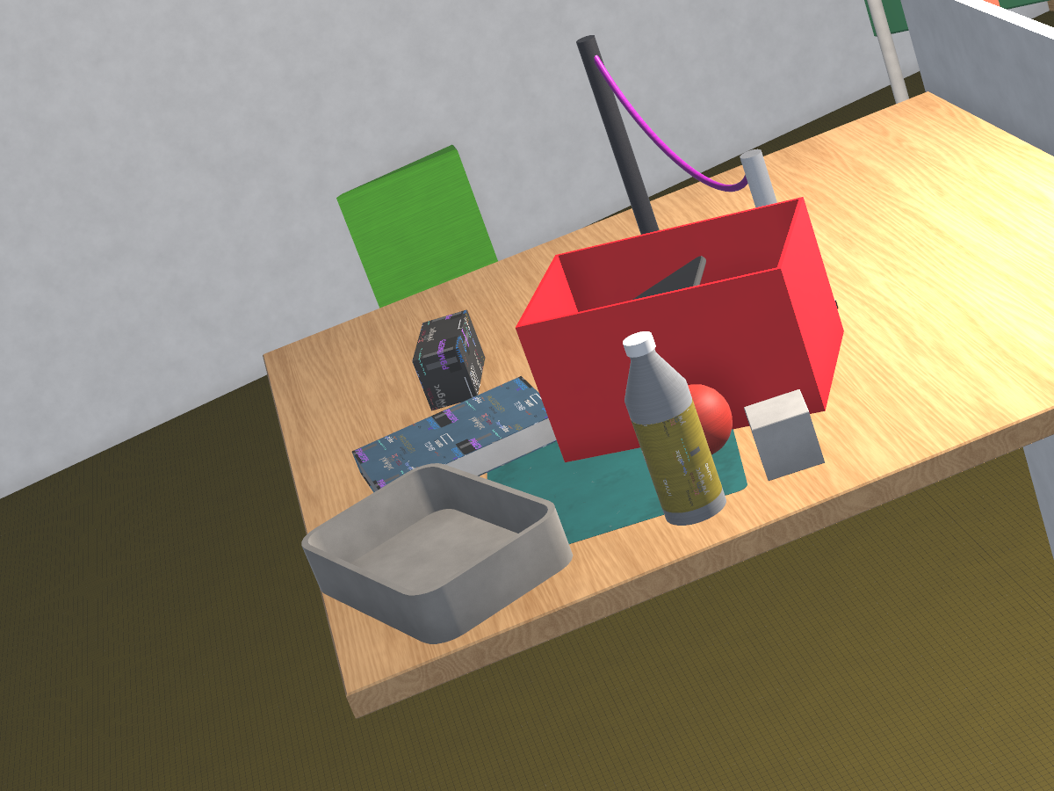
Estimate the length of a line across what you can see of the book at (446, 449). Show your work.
Real span ~ 22.1 cm
Edge pixels: (368, 484), (544, 406)
Span in pixels = sqrt((544 - 368)**2 + (484 - 406)**2) = 193 px
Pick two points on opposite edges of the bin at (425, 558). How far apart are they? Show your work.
Real span ~ 22.3 cm
Edge pixels: (348, 605), (531, 495)
Span in pixels = sqrt((531 - 348)**2 + (605 - 495)**2) = 214 px
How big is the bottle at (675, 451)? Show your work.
Real span ~ 20.3 cm
Edge pixels: (635, 333), (699, 521)
Span in pixels = sqrt((699 - 635)**2 + (521 - 333)**2) = 199 px
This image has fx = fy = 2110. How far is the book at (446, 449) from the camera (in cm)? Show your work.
Depth = focal length * real span / span in pixels = 2110 * 22.1 / 193 = 241.6 cm
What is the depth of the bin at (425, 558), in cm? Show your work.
Depth = focal length * real span / span in pixels = 2110 * 22.3 / 214 = 219.9 cm
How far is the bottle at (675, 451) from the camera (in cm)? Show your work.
Depth = focal length * real span / span in pixels = 2110 * 20.3 / 199 = 215.2 cm
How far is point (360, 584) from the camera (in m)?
2.15
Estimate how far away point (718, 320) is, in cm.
222.9
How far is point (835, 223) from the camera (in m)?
2.74
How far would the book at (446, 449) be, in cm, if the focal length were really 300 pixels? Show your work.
Depth = focal length * real span / span in pixels = 300 * 22.1 / 193 = 34.4 cm
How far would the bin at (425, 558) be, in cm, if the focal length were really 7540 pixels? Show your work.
Depth = focal length * real span / span in pixels = 7540 * 22.3 / 214 = 785.7 cm
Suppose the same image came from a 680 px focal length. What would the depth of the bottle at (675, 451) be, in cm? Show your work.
Depth = focal length * real span / span in pixels = 680 * 20.3 / 199 = 69.4 cm
